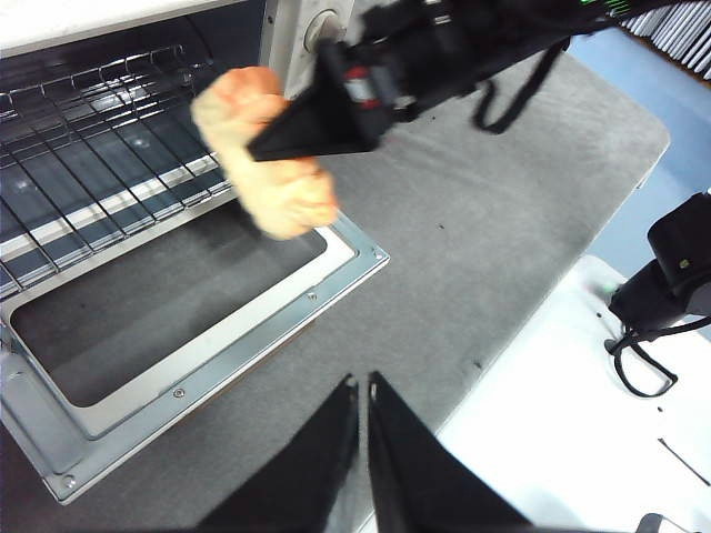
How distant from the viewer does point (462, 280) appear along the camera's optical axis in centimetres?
51.4

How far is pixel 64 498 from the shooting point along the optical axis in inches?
10.88

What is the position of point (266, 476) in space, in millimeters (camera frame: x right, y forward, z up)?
(-15, 77, -32)

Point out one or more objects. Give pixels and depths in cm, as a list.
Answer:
- bread (278, 193): 30.2 cm
- open door (212, 345): 35.3 cm

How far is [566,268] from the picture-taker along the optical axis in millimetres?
568

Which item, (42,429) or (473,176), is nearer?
(42,429)

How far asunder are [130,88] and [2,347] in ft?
0.876

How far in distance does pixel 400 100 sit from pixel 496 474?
302mm

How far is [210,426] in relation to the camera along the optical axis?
0.363 metres

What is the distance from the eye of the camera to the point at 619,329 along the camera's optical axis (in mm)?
535

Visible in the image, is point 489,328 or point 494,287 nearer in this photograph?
point 489,328

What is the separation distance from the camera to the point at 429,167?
0.601 m

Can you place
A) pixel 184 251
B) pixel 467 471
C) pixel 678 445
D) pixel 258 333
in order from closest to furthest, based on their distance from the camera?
1. pixel 467 471
2. pixel 258 333
3. pixel 184 251
4. pixel 678 445

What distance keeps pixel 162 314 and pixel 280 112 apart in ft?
0.683

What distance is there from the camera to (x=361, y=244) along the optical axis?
44.6cm

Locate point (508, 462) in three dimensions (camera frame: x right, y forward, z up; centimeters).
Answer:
(11.8, 41.5, -16.0)

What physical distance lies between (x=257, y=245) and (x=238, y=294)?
0.056 meters

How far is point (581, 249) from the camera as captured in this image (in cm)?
59.4
